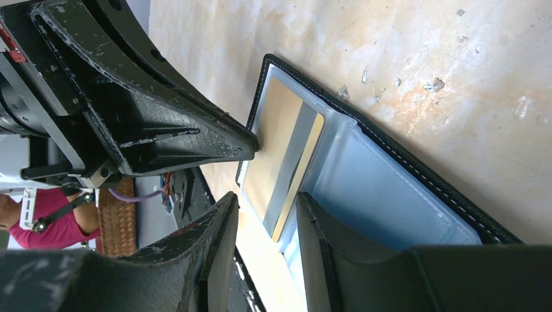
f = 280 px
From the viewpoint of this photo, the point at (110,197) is 68.1 cm away.
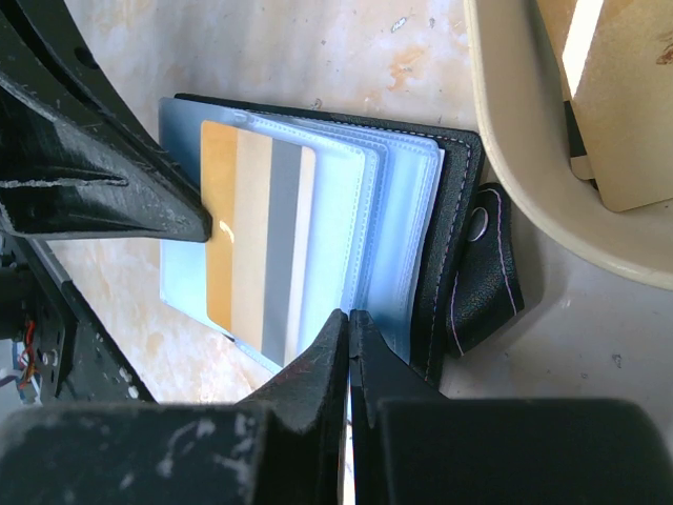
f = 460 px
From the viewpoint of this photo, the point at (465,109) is 13.0 cm away.
